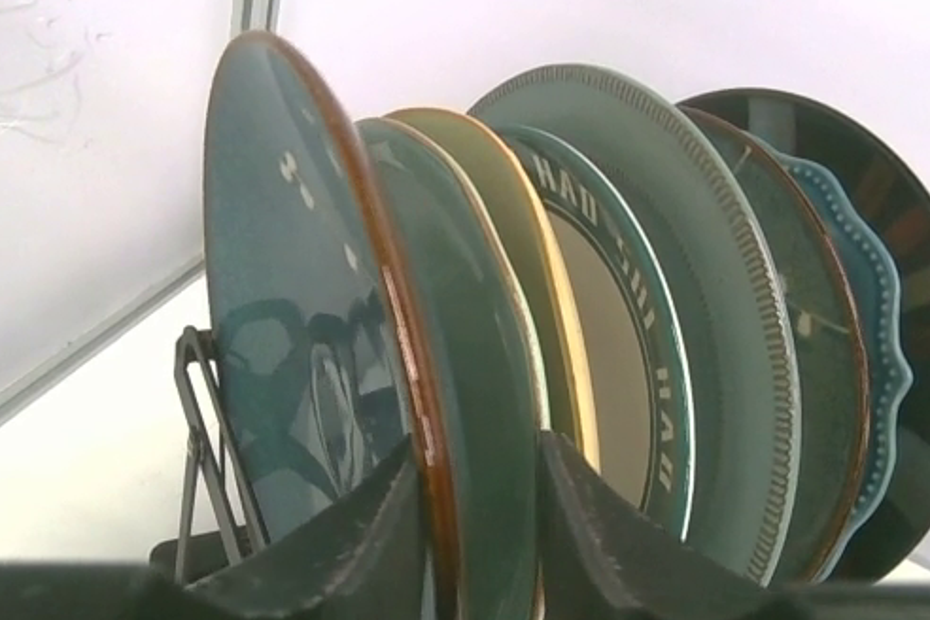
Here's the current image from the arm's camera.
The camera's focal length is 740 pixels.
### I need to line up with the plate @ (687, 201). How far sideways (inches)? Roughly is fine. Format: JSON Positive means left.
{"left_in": -2}

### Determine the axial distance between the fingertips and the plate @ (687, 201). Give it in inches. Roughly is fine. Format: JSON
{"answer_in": 3}

